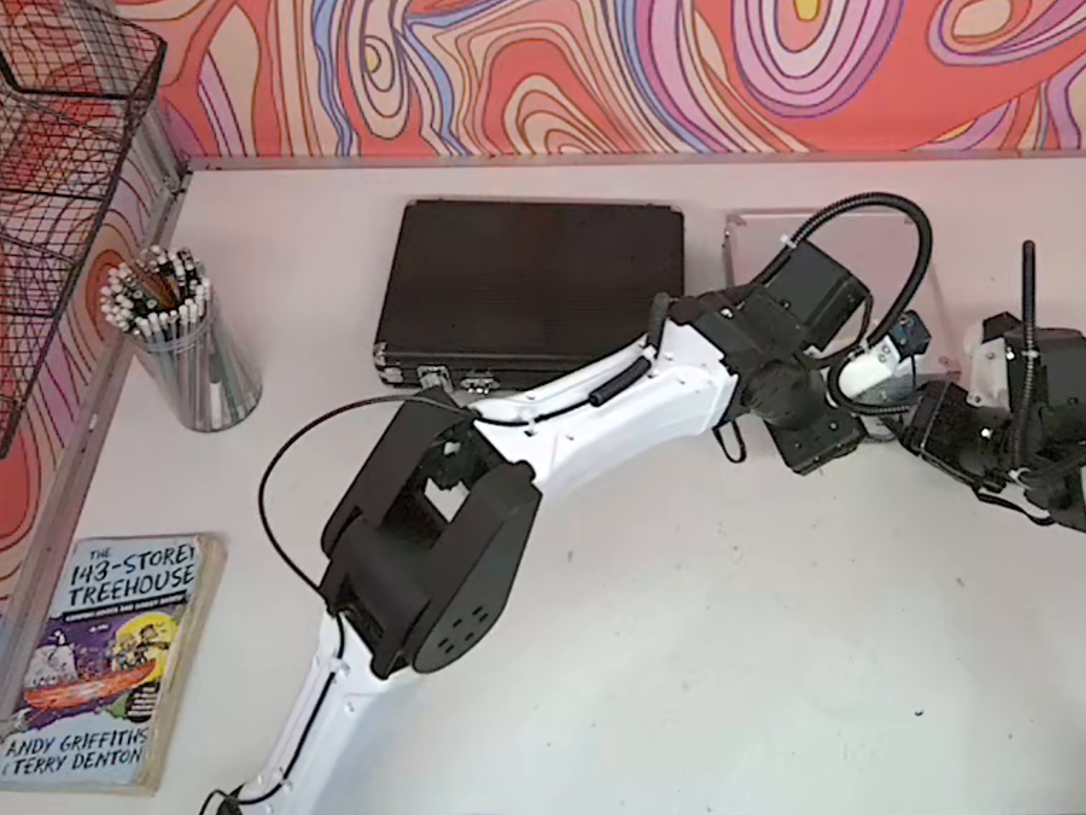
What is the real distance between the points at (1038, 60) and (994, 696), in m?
0.677
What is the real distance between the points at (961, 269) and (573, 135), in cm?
46.7
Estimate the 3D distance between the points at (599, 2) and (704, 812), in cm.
76.6
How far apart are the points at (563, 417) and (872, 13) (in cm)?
71.9
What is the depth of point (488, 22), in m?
1.118
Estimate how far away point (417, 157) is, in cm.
125.3
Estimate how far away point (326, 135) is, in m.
1.231
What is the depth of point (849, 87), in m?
1.191
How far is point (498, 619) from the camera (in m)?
0.576
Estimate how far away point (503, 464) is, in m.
0.539
